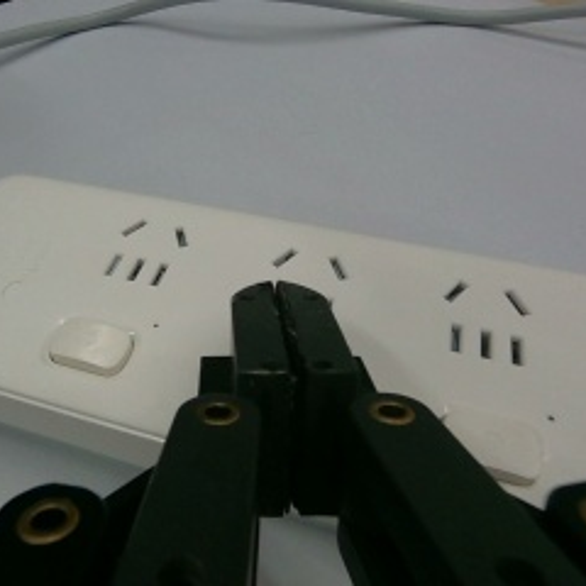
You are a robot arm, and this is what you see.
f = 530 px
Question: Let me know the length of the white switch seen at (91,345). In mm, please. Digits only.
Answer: 18

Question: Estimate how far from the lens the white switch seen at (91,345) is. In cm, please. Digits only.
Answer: 11.7

